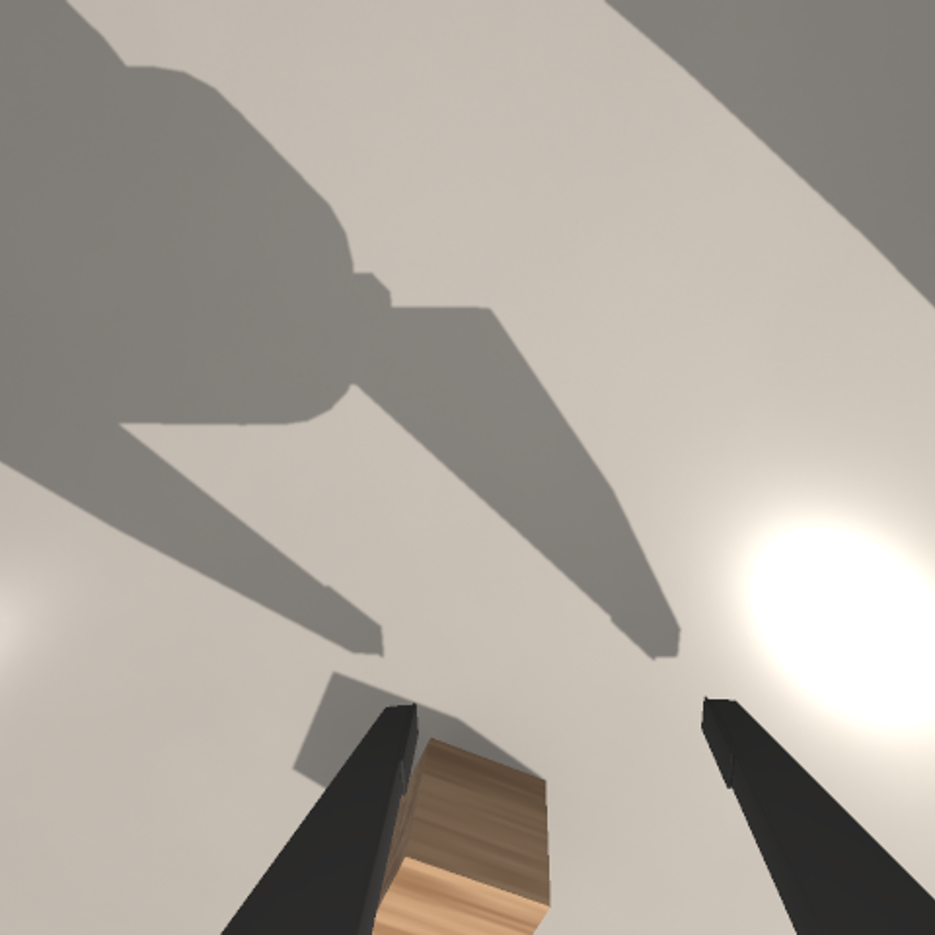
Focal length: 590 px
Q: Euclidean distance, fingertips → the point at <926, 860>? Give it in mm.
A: Approximately 125mm
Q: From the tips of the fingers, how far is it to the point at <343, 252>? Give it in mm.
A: Approximately 114mm
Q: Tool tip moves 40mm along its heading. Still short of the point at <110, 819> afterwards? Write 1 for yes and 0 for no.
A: 0
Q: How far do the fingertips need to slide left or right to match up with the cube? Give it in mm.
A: Left 22mm
